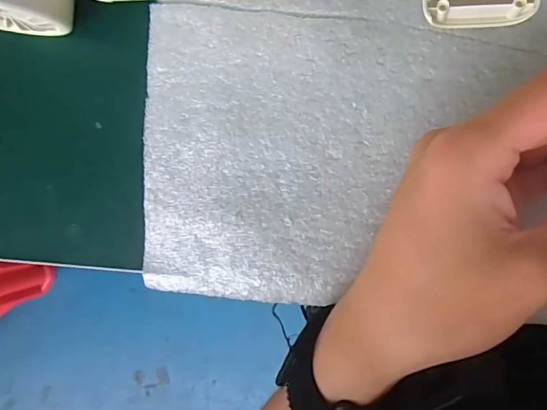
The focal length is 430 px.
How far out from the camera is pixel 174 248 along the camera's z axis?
22.7cm

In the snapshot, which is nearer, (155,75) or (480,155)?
(480,155)

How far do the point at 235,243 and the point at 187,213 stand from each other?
0.028 m

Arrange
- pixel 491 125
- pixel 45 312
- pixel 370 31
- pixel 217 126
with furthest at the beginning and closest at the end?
pixel 45 312
pixel 217 126
pixel 370 31
pixel 491 125

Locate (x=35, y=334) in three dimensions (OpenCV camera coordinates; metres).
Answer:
(-0.584, 0.317, 1.192)

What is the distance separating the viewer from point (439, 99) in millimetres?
184

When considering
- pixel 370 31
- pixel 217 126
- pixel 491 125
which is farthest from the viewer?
pixel 217 126

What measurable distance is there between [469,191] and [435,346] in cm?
5.4

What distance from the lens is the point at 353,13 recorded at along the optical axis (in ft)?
0.615

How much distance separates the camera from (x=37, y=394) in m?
1.186

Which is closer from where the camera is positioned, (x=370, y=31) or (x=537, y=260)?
(x=537, y=260)

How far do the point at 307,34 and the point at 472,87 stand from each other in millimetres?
80

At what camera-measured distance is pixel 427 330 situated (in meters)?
0.142

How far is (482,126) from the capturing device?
128mm

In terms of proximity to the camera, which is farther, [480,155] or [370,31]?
[370,31]

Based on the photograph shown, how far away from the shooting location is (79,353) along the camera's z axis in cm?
121.5

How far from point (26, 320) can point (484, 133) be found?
4.196ft

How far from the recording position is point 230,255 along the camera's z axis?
0.218 metres

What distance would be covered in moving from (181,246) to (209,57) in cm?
9.5

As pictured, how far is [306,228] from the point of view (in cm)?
20.5

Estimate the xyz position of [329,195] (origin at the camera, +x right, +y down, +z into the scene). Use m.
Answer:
(0.027, -0.005, 0.202)

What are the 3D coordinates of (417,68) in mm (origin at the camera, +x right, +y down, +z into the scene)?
(66, -63, 185)

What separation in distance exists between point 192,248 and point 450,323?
0.433ft
